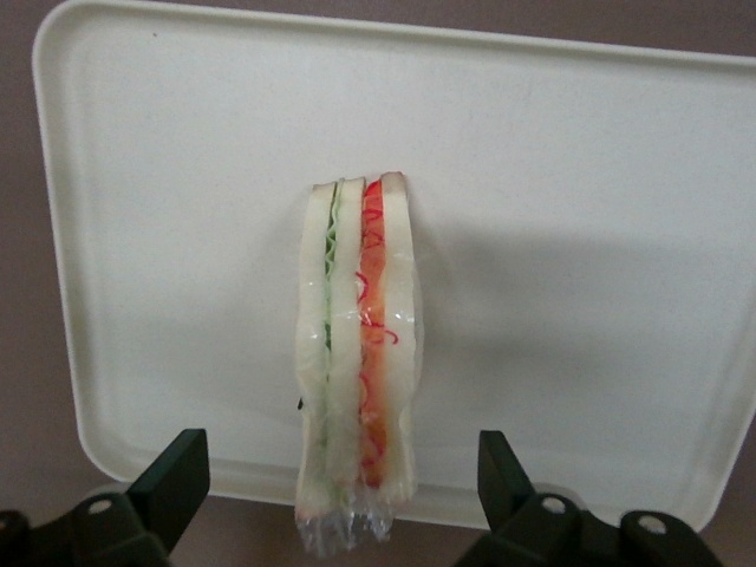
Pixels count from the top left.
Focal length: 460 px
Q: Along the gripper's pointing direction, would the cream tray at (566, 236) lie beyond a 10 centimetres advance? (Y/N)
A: N.
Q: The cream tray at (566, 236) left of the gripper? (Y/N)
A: N.
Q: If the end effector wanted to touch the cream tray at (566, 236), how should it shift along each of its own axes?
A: Right by 10.6 centimetres; up by 6.7 centimetres; forward by 8.0 centimetres.
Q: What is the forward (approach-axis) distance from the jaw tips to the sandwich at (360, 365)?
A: Around 1.1 centimetres.
